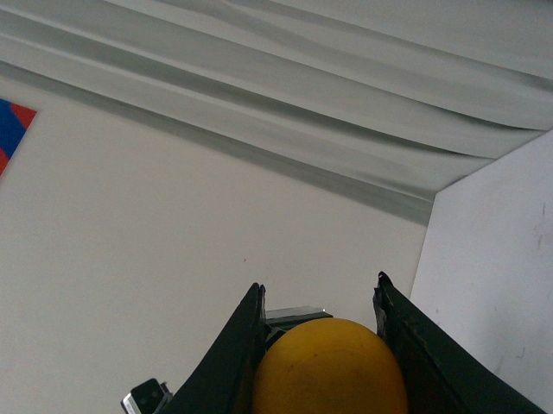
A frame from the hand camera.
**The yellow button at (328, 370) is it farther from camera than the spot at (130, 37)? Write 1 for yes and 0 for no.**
0

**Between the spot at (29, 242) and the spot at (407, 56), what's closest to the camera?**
The spot at (407, 56).

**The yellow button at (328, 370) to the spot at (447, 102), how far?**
53 centimetres.

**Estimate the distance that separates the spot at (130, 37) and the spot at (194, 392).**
65 centimetres.

